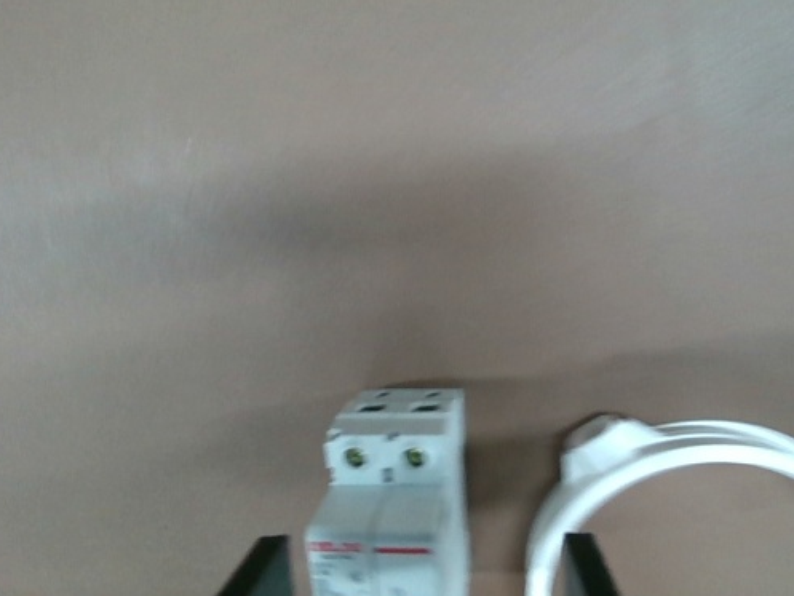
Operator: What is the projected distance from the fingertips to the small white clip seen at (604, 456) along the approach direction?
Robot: 4.0 cm
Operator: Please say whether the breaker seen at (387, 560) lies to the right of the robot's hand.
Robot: no
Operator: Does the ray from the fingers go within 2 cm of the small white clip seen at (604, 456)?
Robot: no
